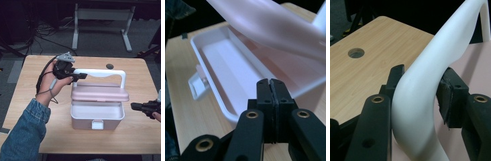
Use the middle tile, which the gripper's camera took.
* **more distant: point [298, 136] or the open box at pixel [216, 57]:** open box at pixel [216, 57]
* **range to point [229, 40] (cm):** 30.6
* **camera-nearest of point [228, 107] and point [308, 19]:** point [228, 107]
